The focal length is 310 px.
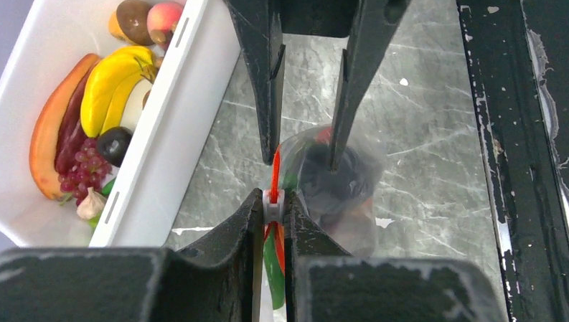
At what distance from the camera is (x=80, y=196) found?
1.688 feet

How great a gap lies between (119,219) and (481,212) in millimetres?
395

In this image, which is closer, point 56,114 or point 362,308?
point 362,308

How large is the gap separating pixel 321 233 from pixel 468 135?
33.2 centimetres

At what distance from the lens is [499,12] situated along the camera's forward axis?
358 millimetres

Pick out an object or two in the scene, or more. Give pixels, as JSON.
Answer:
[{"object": "zipper", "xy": [275, 171]}, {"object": "zip-top bag", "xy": [351, 201]}]

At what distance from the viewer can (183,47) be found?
0.341 meters

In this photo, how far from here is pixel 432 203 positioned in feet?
1.157

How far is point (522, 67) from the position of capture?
340mm

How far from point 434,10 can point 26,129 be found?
631 mm

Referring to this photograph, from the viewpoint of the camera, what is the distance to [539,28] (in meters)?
0.337

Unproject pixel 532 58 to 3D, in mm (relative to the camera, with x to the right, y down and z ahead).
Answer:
(276, -114, 335)

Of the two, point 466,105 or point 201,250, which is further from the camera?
point 466,105

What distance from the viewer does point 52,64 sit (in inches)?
19.70

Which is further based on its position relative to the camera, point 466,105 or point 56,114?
point 56,114

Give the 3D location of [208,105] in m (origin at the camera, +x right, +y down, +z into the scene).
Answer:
(-0.109, -0.080, 0.447)

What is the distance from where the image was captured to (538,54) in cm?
33.3

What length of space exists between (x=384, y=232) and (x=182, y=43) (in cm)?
31.7
